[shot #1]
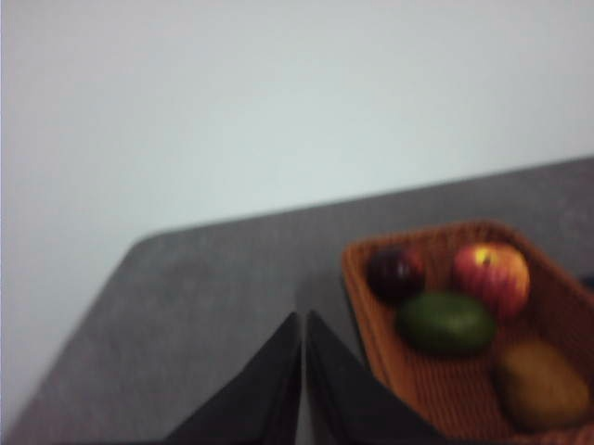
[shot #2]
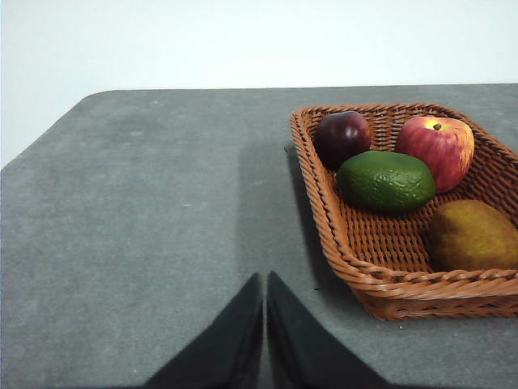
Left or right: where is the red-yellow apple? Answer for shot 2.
Right.
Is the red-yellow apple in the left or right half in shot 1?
Right.
